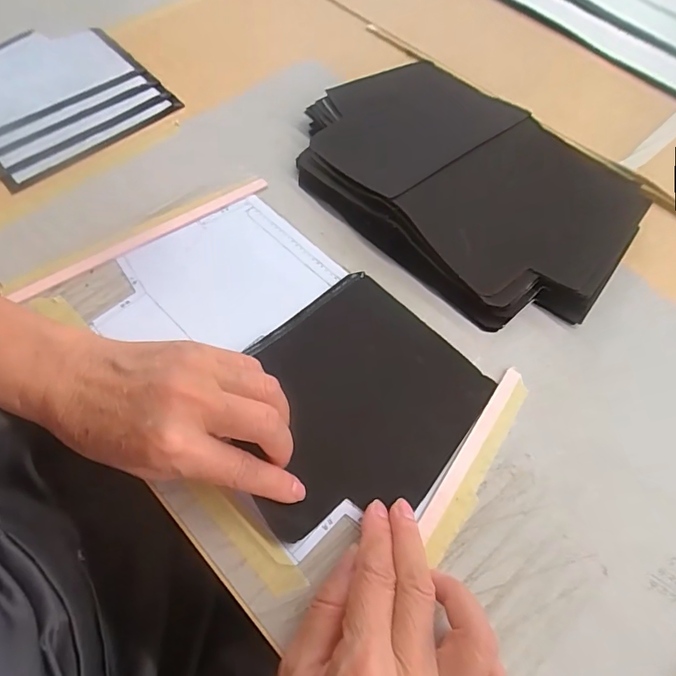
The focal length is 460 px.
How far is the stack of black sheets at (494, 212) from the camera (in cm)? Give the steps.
Edges: (307, 107), (600, 294)
Real span ≈ 29.1 cm
Span in the image = √((600 - 307)² + (294 - 107)²) = 348 px
Distance from the camera = focal length · real span / span in the image = 460 · 29.1 / 348 = 38.5 cm
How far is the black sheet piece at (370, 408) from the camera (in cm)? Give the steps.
Edges: (436, 332), (271, 531)
Real span ≈ 17.3 cm
Span in the image = √((436 - 271)² + (531 - 332)²) = 259 px
Distance from the camera = focal length · real span / span in the image = 460 · 17.3 / 259 = 30.7 cm
